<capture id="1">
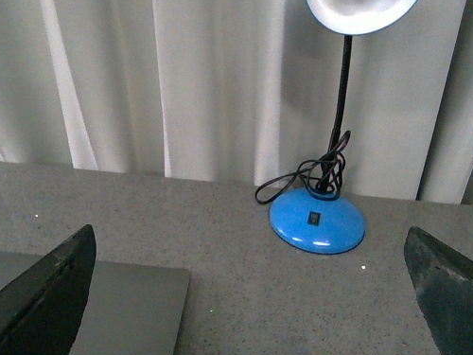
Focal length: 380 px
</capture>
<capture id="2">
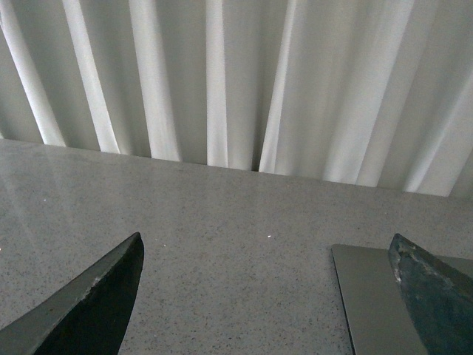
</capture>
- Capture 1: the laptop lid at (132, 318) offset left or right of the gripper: 9.8 centimetres left
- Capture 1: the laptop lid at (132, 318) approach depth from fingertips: 19.1 centimetres
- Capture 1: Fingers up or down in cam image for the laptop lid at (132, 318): Down
